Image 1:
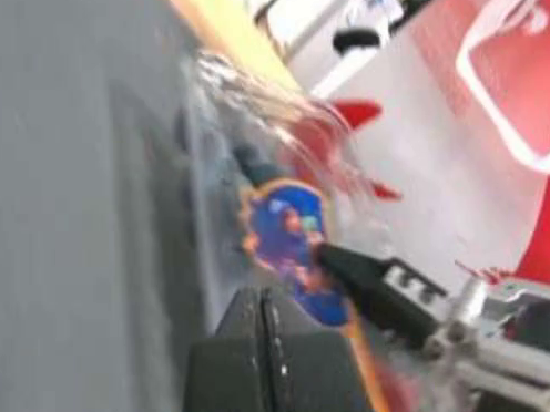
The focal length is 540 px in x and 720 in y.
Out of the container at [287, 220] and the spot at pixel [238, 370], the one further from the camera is the container at [287, 220].
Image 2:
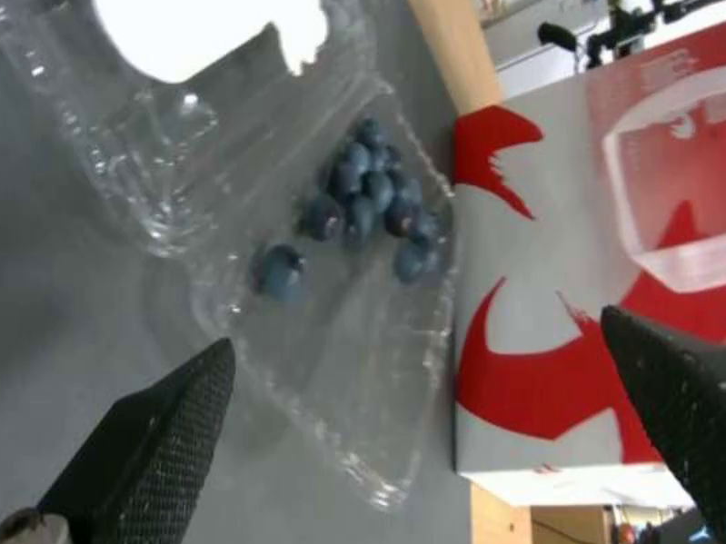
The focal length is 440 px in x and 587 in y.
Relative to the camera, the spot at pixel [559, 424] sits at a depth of 33.5 cm.
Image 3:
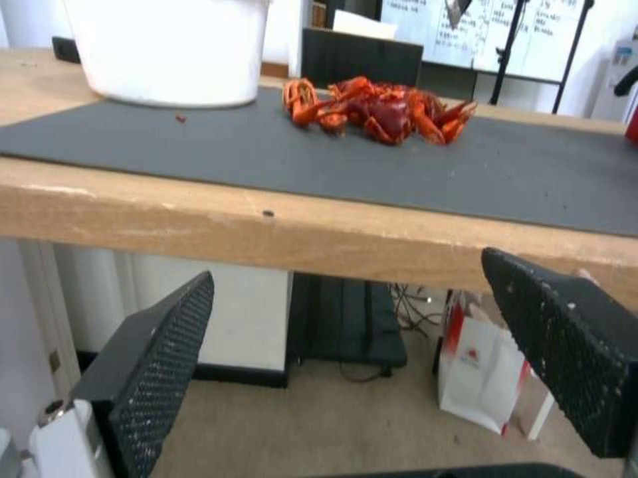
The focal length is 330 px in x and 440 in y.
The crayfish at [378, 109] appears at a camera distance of 30.8 cm.
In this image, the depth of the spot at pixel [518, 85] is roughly 275.2 cm.
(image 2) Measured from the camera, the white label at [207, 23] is 16.8 cm away.
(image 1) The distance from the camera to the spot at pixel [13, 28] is 21.9 cm.
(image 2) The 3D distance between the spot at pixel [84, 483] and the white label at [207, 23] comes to 13.5 cm.
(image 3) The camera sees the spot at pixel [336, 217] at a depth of 17.1 cm.
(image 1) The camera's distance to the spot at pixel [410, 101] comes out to 42.8 cm.
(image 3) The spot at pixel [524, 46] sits 236.0 cm from the camera.
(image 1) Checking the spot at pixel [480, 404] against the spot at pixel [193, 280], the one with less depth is the spot at pixel [480, 404].
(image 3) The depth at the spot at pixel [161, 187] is 17.6 cm.
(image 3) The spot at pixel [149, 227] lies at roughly 16.2 cm from the camera.
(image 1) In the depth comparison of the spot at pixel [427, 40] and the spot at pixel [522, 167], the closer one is the spot at pixel [522, 167].
